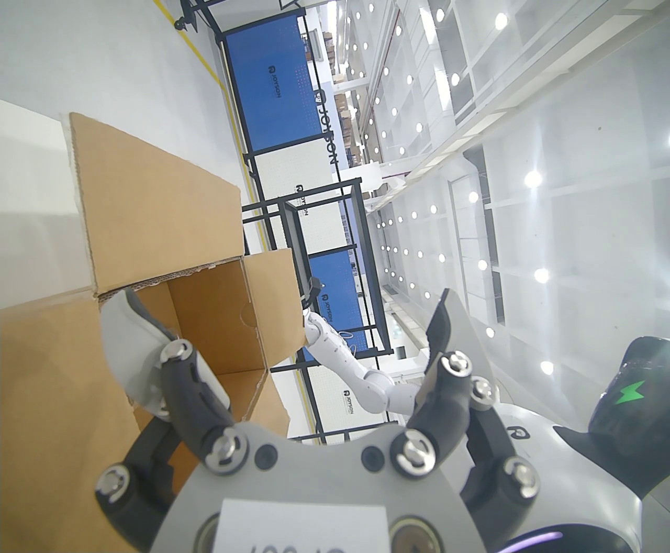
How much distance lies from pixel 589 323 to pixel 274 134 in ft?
15.478

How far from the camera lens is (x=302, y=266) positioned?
1285 mm

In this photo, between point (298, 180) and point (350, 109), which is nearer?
point (298, 180)

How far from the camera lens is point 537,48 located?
2.676m

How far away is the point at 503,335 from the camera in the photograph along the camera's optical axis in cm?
449.0

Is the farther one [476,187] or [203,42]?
[476,187]

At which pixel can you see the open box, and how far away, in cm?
[209,309], 47.2 cm

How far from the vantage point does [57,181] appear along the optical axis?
0.940 ft

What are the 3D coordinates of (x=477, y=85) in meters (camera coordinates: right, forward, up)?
(2.442, 3.669, 3.029)

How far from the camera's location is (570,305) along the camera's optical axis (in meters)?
3.283

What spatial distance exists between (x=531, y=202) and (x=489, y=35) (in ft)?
7.872

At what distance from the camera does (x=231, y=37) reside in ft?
9.021

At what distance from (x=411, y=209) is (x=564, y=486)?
6.718 meters

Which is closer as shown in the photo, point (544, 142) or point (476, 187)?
point (544, 142)

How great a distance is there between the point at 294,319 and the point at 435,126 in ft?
17.432

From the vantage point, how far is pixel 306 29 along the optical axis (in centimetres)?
267.7

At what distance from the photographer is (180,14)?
6.410ft

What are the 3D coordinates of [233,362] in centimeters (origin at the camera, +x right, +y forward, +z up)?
(-17.0, 48.9, -16.0)
